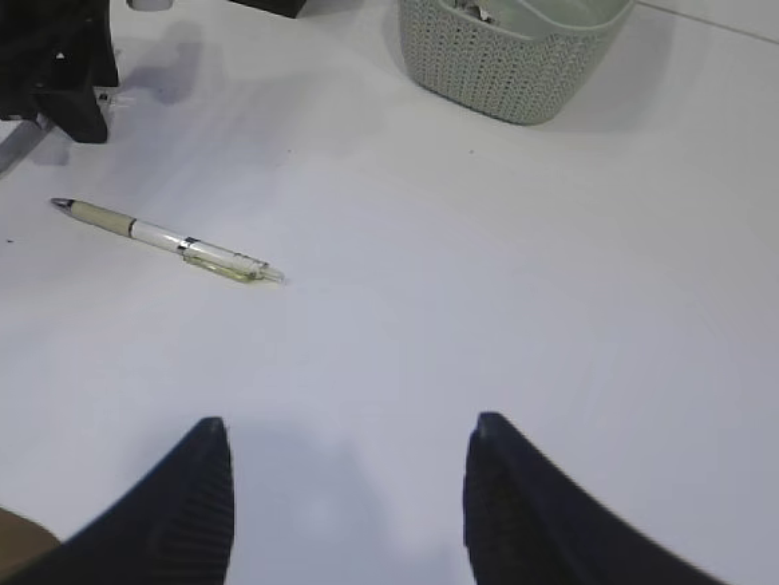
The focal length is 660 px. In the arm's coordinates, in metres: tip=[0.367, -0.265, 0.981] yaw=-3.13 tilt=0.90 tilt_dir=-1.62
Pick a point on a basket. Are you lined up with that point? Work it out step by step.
Basket: at (509, 59)
Where the gripper would land if lowered straight down: (304, 554)
Offset right in the image ≈ 0.128 m
Offset up in the image ≈ 0.299 m
Image right, in the arm's axes = (cos(yaw), sin(yaw)) = (cos(-3.13), sin(-3.13)) = (-1.000, -0.012)
Image up, in the arm's axes = (-sin(yaw), cos(yaw)) = (0.012, -1.000)
Move = offset right × image right + offset up × image up = 0.128 × (-1.000, -0.012) + 0.299 × (0.012, -1.000) = (-0.124, -0.301) m
New position = tip + move = (0.367, -0.265) + (-0.124, -0.301) = (0.243, -0.566) m
Length of the move = √((-0.124)² + (-0.301)²) = 0.326 m
Lined up (within 0.02 m)? 0.326 ≥ 0.02, so no
